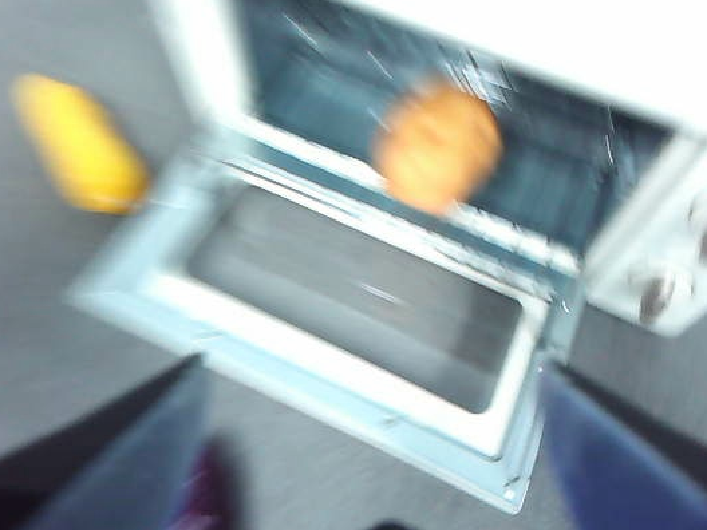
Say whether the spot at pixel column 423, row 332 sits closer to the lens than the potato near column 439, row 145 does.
Nope.
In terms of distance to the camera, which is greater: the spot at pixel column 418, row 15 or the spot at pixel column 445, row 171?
spot at pixel column 445, row 171
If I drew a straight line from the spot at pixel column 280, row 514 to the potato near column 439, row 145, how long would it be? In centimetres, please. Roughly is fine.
29
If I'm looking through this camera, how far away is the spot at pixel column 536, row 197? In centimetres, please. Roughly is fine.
42
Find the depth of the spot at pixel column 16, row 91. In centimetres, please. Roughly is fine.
51
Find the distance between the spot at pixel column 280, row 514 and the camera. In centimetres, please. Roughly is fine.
6
